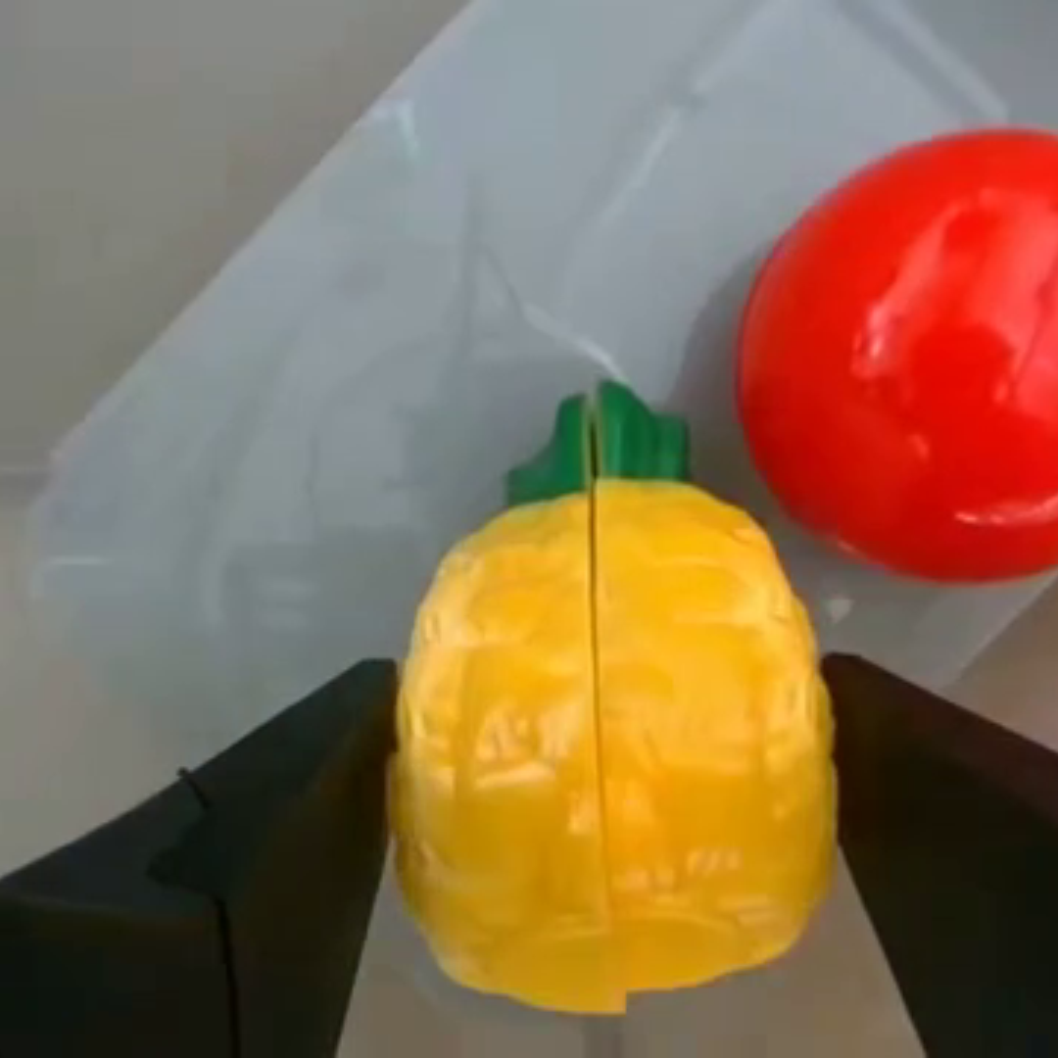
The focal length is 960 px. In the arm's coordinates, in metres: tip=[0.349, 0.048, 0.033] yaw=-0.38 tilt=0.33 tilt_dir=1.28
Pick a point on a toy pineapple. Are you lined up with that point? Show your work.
Toy pineapple: pixel (603, 736)
Spot straight below the gripper: (610, 695)
Error right in the image ≈ -0.003 m
Error up in the image ≈ 0.001 m
Image right, in the arm's axes = (cos(yaw), sin(yaw)) = (cos(-0.38), sin(-0.38)) = (0.929, -0.371)
Image up, in the arm's axes = (-sin(yaw), cos(yaw)) = (0.371, 0.929)
Move = error right × image right + error up × image up = -0.003 × (0.929, -0.371) + 0.001 × (0.371, 0.929) = (-0.002, 0.002) m
Goal = tip + move = (0.349, 0.048) + (-0.002, 0.002) = (0.347, 0.050) m
Distance to move = √((-0.002)² + 0.002²) = 0.003 m
Lined up (within 0.02 m)? 0.003 < 0.02, so yes
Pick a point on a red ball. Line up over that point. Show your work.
Red ball: pixel (980, 348)
Spot straight below the gripper: (610, 695)
Error right in the image ≈ 0.037 m
Error up in the image ≈ 0.039 m
Image right, in the arm's axes = (cos(yaw), sin(yaw)) = (cos(-0.38), sin(-0.38)) = (0.929, -0.371)
Image up, in the arm's axes = (-sin(yaw), cos(yaw)) = (0.371, 0.929)
Move = error right × image right + error up × image up = 0.037 × (0.929, -0.371) + 0.039 × (0.371, 0.929) = (0.049, 0.023) m
Goal = tip + move = (0.349, 0.048) + (0.049, 0.023) = (0.398, 0.071) m
Distance to move = √(0.049² + 0.023²) = 0.054 m
Lined up to begin with (within 0.02 m)? 0.054 ≥ 0.02, so no
